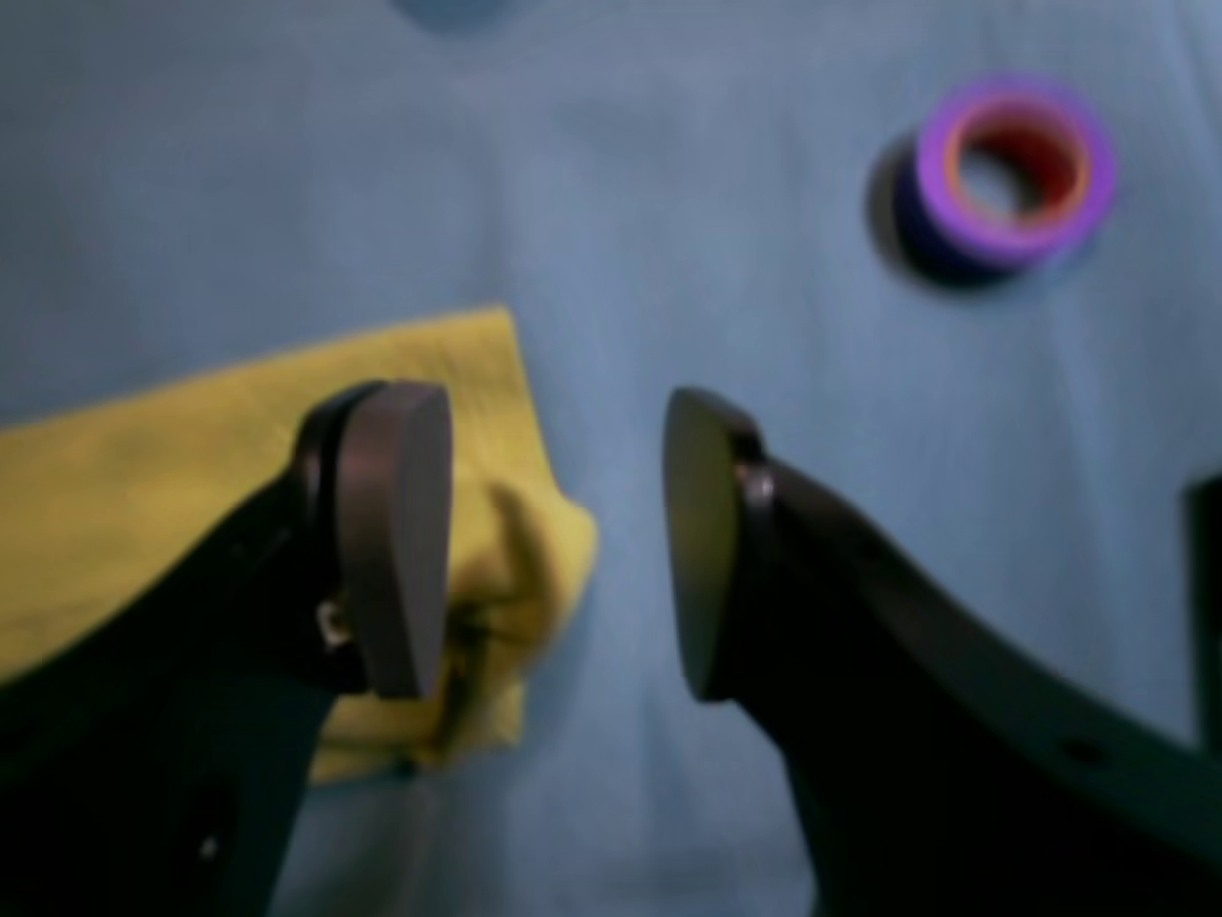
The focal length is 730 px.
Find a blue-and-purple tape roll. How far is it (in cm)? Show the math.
Pixel: (1009, 116)
Edge pixels: (896, 209), (1107, 139)
Span in pixels = sqrt((1107 - 896)^2 + (209 - 139)^2) = 222 px
Actual span ≈ 5.5 cm
Depth = focal length * actual span / span in pixels = 730 * 5.5 / 222 = 18.1 cm
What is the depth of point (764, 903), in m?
0.178
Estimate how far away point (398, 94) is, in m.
0.205
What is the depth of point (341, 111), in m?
0.204
